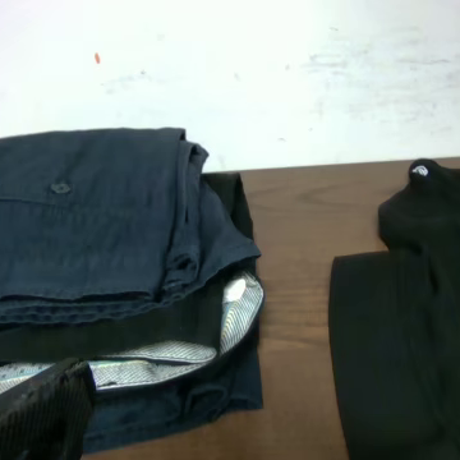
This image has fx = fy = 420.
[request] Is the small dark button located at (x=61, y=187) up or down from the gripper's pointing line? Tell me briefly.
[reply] Move the gripper down.
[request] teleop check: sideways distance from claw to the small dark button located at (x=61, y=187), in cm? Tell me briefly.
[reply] My estimate is 17.8 cm left.
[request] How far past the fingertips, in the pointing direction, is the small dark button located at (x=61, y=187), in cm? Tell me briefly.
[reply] It's 23.2 cm.
